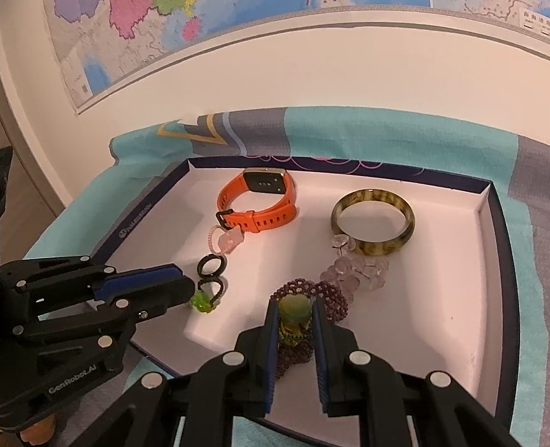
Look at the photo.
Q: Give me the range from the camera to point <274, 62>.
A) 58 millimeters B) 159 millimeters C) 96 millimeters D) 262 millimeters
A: D
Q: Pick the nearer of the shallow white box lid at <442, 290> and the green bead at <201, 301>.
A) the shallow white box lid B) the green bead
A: A
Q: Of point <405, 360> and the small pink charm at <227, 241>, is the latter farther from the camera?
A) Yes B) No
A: A
